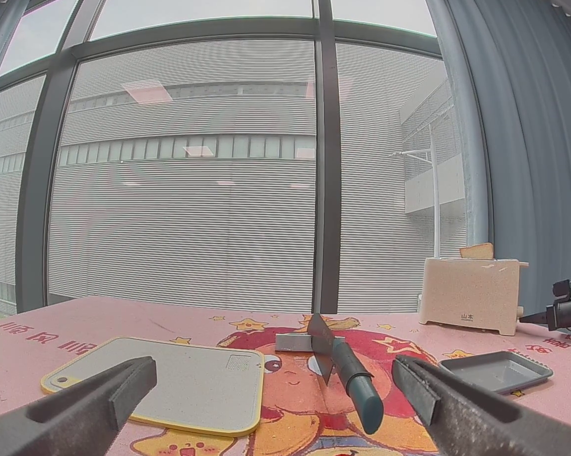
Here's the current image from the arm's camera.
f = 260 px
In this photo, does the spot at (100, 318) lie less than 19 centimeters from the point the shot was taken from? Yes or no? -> No.
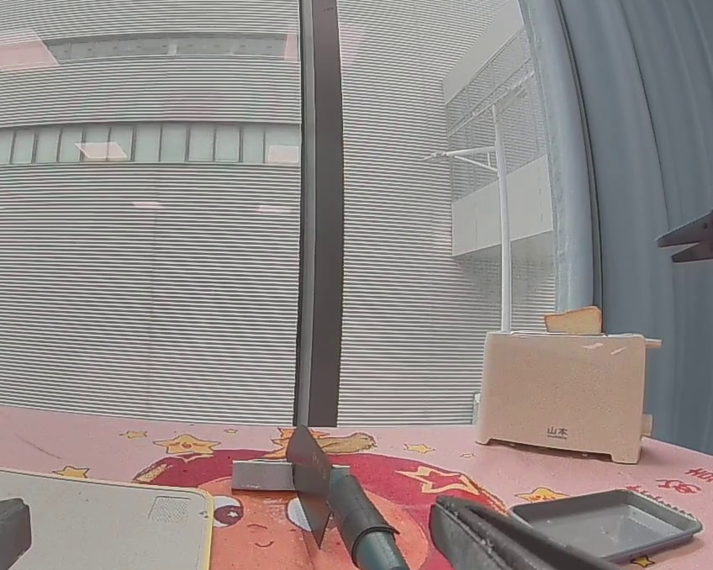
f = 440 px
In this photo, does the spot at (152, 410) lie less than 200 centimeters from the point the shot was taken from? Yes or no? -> Yes.
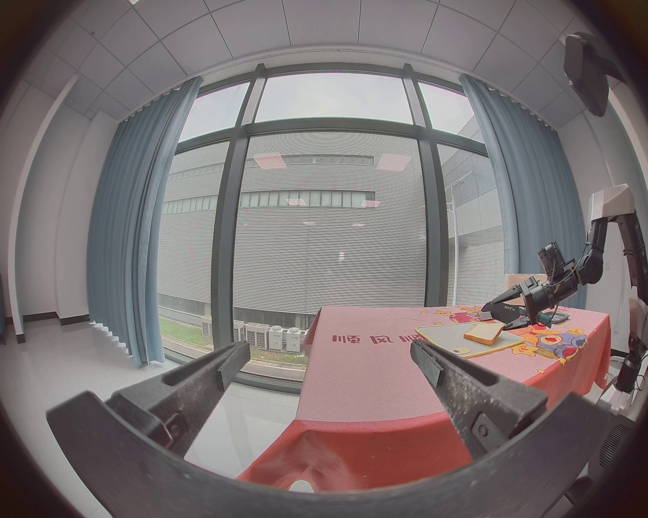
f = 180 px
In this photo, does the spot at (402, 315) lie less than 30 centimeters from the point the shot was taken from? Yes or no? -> No.
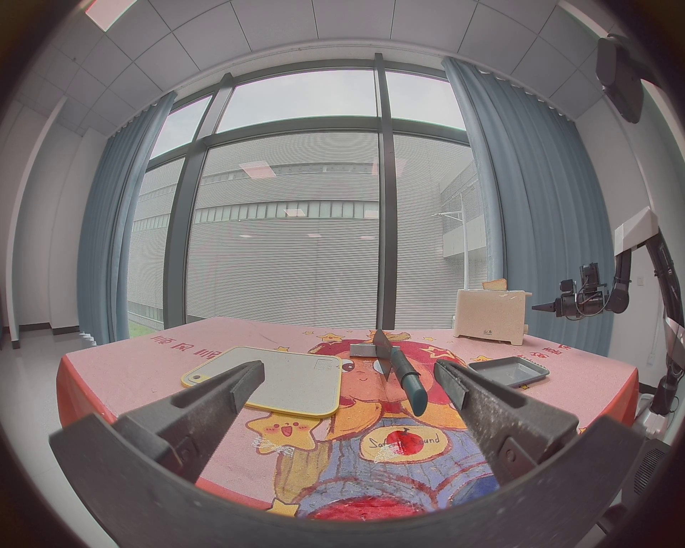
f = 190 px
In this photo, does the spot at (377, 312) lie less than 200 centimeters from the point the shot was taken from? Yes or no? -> Yes.
